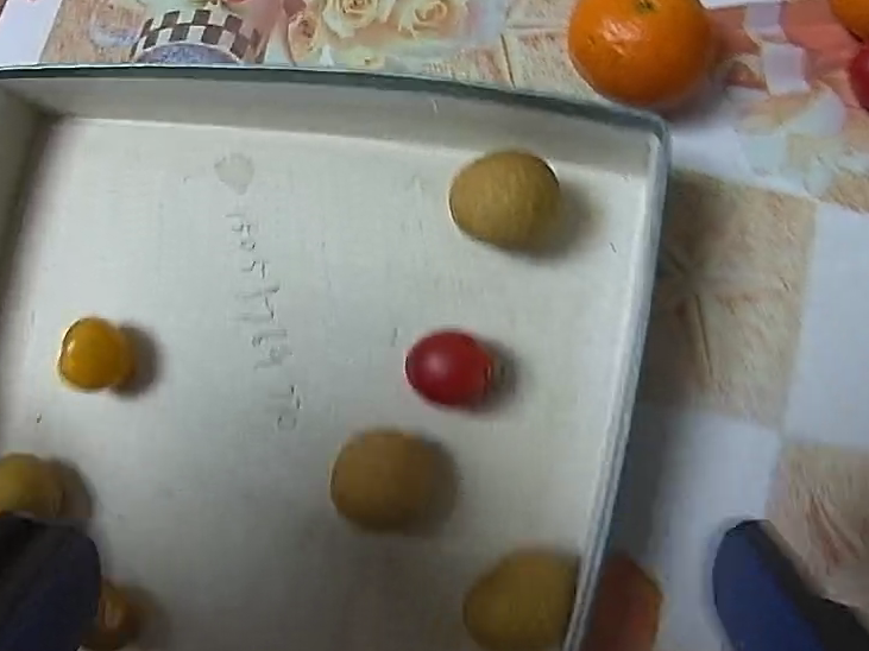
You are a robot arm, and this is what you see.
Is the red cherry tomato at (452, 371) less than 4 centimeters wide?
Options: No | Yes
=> Yes
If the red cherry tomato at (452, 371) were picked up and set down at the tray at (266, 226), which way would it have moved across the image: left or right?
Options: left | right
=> left
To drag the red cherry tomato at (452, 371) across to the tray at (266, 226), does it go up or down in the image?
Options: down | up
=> up
